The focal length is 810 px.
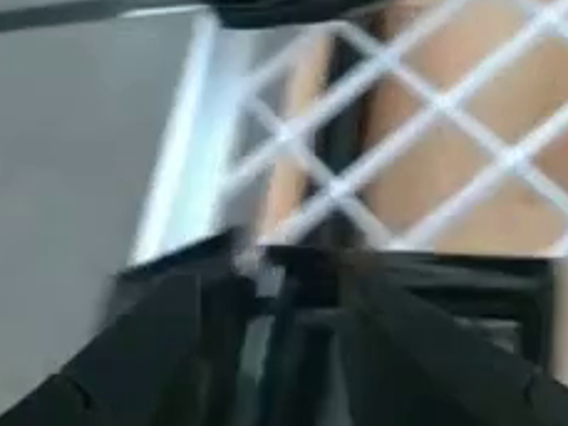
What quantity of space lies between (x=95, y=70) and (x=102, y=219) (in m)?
0.390

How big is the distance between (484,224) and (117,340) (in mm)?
289

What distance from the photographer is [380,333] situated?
89mm

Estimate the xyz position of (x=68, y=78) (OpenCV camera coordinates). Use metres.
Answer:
(-0.483, -0.301, 1.742)

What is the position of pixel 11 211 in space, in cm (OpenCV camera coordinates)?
(-56.1, -0.2, 160.3)

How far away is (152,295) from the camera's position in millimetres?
95

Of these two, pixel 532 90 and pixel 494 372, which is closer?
pixel 494 372

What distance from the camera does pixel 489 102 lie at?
1.241 ft

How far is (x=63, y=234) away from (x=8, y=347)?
23.7 cm

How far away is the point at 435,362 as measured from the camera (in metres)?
0.080

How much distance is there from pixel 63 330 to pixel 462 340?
4.613 ft

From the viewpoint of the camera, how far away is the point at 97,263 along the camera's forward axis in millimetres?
1464

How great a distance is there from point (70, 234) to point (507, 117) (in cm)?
126.1

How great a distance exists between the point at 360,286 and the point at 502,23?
0.325m

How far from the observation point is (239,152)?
238mm

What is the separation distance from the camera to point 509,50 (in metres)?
0.217

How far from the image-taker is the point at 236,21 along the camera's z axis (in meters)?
0.222

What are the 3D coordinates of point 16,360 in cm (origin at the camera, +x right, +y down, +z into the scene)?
(-48.5, 26.6, 142.1)

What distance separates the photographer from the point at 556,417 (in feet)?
0.228
